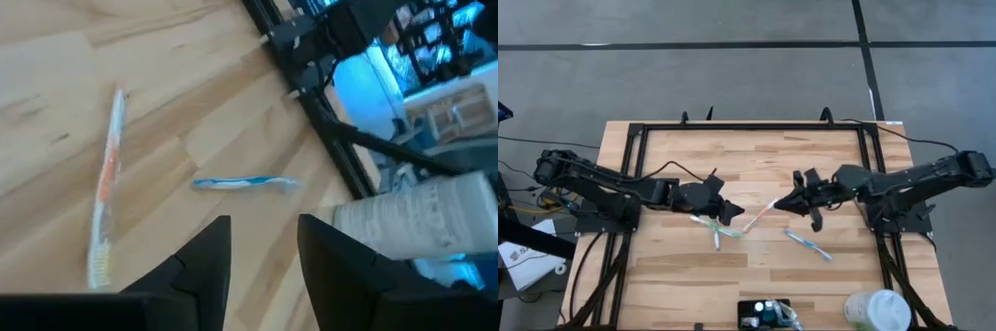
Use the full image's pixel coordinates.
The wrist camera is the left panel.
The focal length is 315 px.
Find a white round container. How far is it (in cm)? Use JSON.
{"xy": [417, 220], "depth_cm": 43.5}
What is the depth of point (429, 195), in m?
0.44
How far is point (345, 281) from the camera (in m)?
0.07
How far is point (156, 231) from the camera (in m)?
0.29
